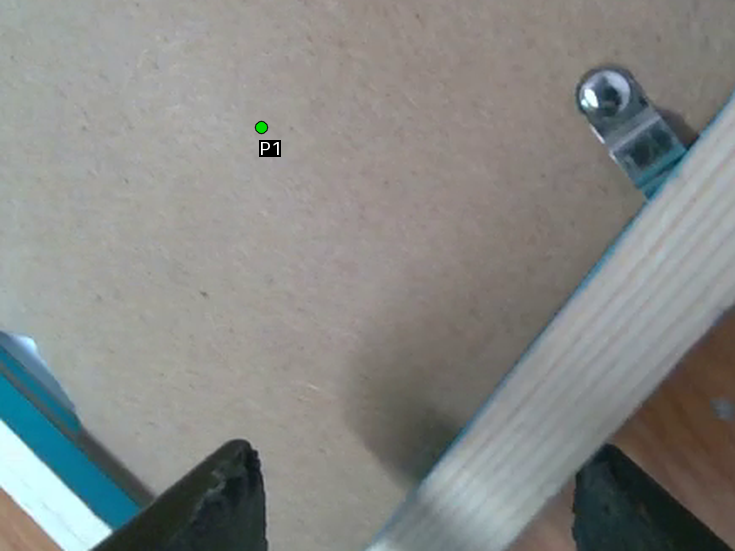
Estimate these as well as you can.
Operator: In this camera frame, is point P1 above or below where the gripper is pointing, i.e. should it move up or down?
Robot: up
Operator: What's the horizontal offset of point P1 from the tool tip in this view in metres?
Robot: 0.029 to the left
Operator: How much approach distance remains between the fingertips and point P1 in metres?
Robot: 0.044
